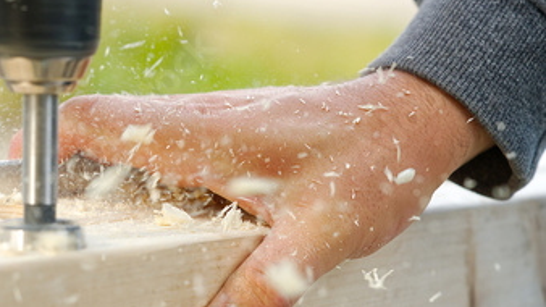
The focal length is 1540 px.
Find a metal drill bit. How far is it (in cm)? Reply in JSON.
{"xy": [41, 157], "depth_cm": 62.4}
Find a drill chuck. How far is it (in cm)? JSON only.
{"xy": [41, 7], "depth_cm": 59.2}
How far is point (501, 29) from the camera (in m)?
0.820
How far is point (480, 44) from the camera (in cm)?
80.8
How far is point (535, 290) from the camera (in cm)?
89.1
